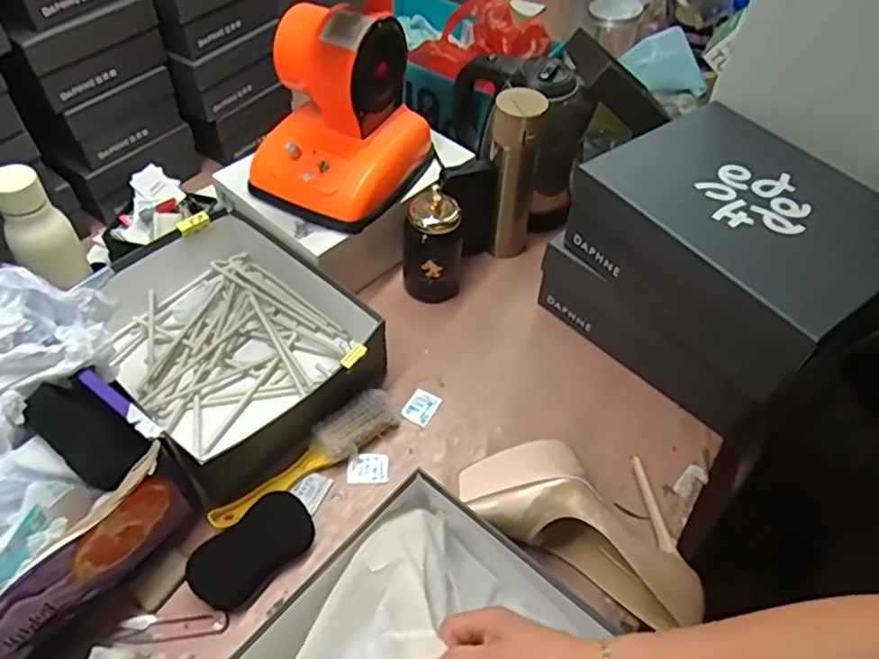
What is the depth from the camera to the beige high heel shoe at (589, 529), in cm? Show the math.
Edges: (476, 462), (702, 620)
Real span across the line of sight ~ 28.6 cm
Span in pixels = sqrt((702 - 476)**2 + (620 - 462)**2) = 276 px
Focal length ~ 640 px
Depth = focal length * real span / span in pixels = 640 * 28.6 / 276 = 66.3 cm
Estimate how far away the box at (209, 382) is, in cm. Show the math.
Edges: (139, 250), (293, 460)
Real span across the line of sight ~ 31.8 cm
Span in pixels = sqrt((293 - 139)**2 + (460 - 250)**2) = 260 px
Depth = focal length * real span / span in pixels = 640 * 31.8 / 260 = 78.3 cm
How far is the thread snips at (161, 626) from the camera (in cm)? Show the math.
Edges: (115, 630), (228, 626)
Real span across the line of sight ~ 10.8 cm
Span in pixels = sqrt((228 - 115)**2 + (630 - 626)**2) = 113 px
Depth = focal length * real span / span in pixels = 640 * 10.8 / 113 = 61.2 cm
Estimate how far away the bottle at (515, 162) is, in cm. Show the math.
Edges: (524, 87), (496, 258)
Real span across the line of sight ~ 23.6 cm
Span in pixels = sqrt((524 - 496)**2 + (258 - 87)**2) = 173 px
Depth = focal length * real span / span in pixels = 640 * 23.6 / 173 = 87.3 cm
